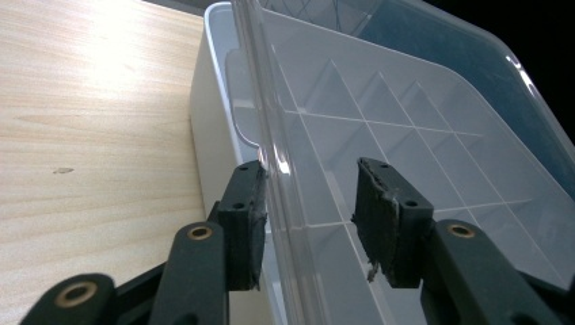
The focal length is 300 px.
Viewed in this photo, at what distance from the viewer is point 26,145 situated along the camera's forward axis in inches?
6.41

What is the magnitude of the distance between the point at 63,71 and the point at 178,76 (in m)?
0.08

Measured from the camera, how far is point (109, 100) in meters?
0.20

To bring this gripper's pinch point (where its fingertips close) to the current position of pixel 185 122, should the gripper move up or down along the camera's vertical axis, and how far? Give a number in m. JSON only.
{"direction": "up", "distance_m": 0.038}

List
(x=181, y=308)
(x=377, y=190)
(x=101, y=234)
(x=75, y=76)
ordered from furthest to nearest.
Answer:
(x=75, y=76)
(x=101, y=234)
(x=377, y=190)
(x=181, y=308)

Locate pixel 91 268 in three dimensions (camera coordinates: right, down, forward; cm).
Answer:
(-9.7, 5.2, 14.4)

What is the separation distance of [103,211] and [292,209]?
0.13m

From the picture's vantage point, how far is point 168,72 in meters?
0.25

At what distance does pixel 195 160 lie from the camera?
208 mm

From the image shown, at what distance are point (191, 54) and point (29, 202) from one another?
178mm

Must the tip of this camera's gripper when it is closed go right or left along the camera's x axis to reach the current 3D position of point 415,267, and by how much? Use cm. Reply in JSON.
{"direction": "right", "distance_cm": 2.3}

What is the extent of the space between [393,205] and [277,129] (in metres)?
0.04

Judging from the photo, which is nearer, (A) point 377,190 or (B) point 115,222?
(A) point 377,190

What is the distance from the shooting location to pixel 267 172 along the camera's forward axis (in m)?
0.09

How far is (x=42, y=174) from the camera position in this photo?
0.16 metres

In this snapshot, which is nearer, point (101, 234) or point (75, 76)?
point (101, 234)

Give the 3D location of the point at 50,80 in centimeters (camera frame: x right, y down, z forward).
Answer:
(-15.6, -5.4, 19.2)

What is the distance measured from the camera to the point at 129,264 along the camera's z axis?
6.02 inches

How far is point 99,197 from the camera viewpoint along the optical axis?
0.17 metres

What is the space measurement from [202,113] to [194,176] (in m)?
0.04

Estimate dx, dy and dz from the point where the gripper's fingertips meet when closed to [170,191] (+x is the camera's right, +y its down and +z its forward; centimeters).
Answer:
(-8.4, 1.1, 7.2)

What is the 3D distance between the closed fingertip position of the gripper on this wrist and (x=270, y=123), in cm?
3.1

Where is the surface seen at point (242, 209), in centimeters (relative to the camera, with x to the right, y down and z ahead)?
(-1.1, 1.1, 7.0)

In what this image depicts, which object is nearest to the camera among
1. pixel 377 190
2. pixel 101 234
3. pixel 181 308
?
pixel 181 308

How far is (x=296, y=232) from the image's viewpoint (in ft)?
0.27

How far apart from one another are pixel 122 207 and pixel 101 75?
0.356 ft

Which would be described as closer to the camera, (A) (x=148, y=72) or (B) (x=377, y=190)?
(B) (x=377, y=190)
